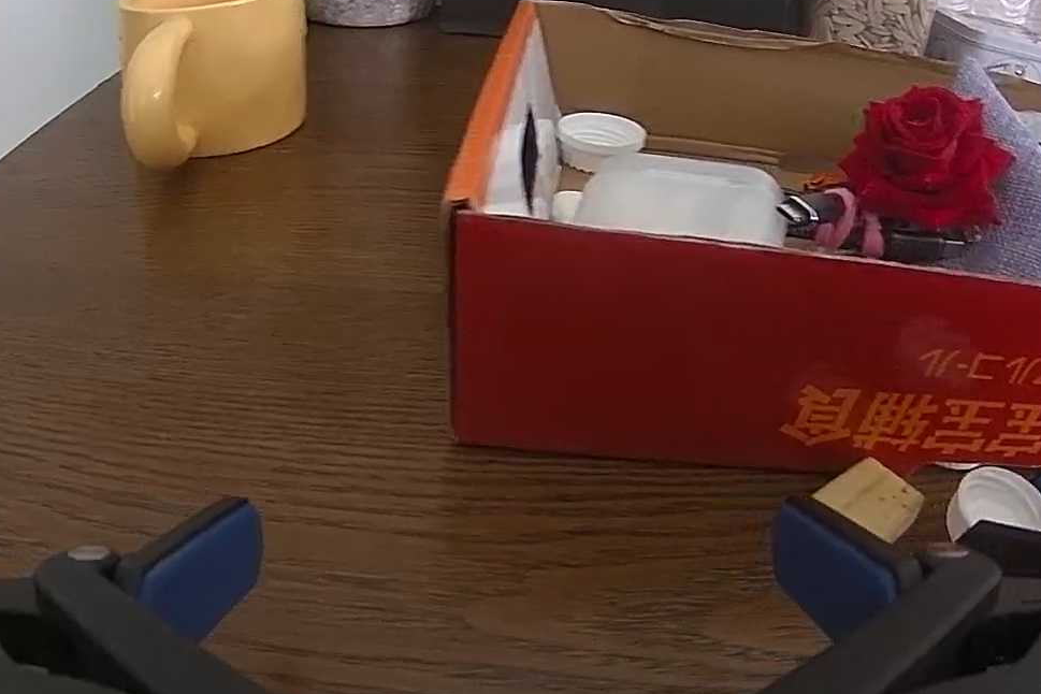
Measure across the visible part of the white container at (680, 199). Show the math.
Actual size ≈ 5.9 cm
Opposite edges: (584, 187), (779, 206)
Size in pixels = √((779 - 584)² + (206 - 187)²) = 196 px
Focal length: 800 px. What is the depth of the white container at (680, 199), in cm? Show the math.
Distance from the camera = focal length · actual size / size in pixels = 800 · 5.9 / 196 = 24.1 cm
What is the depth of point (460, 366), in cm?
19.7
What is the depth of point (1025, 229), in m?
0.228
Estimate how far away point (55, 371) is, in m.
0.229
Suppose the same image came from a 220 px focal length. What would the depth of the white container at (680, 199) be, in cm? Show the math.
Distance from the camera = focal length · actual size / size in pixels = 220 · 5.9 / 196 = 6.6 cm
